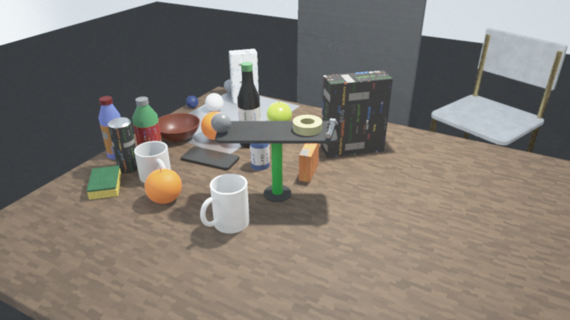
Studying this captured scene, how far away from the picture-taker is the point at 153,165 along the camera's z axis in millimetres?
1088

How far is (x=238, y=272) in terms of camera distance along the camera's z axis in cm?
85.7

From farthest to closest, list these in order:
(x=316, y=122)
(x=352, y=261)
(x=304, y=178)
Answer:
(x=304, y=178)
(x=316, y=122)
(x=352, y=261)

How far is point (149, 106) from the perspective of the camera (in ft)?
3.827

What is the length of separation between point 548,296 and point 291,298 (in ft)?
1.474

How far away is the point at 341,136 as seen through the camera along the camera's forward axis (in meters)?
1.188

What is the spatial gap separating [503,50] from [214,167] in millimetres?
1971

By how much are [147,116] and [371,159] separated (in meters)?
0.584

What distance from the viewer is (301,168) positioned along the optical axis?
1102 mm

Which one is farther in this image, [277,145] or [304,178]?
[304,178]

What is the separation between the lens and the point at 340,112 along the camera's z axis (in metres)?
1.151

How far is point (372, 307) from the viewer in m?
0.785

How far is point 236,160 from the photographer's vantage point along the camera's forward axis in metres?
1.195

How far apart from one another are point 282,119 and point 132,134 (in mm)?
427

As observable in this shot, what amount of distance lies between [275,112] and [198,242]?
1.715ft

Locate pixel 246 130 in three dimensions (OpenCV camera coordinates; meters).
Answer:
(-0.082, -0.063, 0.986)

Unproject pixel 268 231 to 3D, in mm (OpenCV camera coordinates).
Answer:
(-35, 149, 959)

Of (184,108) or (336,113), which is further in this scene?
(184,108)

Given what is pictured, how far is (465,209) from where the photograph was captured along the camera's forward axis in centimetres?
102.1

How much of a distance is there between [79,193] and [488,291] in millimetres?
895

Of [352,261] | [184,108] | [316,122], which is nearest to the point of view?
[352,261]

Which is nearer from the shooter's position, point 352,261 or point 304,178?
point 352,261

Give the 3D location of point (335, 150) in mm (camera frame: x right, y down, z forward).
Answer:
(132, -26, 1206)
